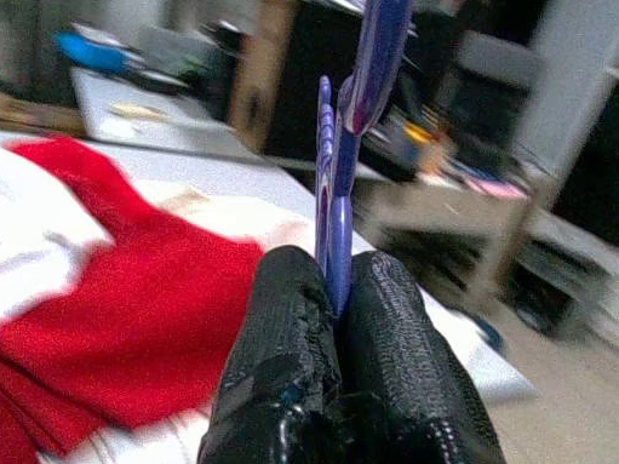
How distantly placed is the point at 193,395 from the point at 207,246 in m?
0.11

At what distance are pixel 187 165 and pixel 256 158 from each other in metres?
0.18

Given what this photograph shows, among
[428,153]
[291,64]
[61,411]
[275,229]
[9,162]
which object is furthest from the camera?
[428,153]

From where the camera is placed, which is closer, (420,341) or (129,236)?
(420,341)

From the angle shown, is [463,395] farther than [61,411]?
No

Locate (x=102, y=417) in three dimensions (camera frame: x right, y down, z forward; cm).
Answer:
(-11.8, 10.5, 27.4)

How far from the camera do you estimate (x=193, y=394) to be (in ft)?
1.01

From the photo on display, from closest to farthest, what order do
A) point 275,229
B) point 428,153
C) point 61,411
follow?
point 61,411
point 275,229
point 428,153

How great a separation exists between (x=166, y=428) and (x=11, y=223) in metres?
0.17

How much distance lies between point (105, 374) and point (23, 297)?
6.8 cm

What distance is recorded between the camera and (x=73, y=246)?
12.17 inches

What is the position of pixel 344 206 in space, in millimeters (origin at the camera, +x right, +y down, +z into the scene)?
(6, -4, 86)

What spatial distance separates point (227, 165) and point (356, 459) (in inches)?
35.25

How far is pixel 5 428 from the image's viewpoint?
26.4cm

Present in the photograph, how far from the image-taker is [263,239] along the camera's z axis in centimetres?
48.4

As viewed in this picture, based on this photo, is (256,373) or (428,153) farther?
(428,153)

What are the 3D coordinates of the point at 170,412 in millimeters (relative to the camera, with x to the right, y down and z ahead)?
(-84, 109, 292)

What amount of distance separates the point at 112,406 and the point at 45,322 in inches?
2.49

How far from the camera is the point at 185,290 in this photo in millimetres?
331

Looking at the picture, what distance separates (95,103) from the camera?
3.482ft

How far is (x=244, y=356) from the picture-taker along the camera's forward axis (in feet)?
0.21

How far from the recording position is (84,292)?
11.88 inches

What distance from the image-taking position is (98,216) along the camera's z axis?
379 millimetres
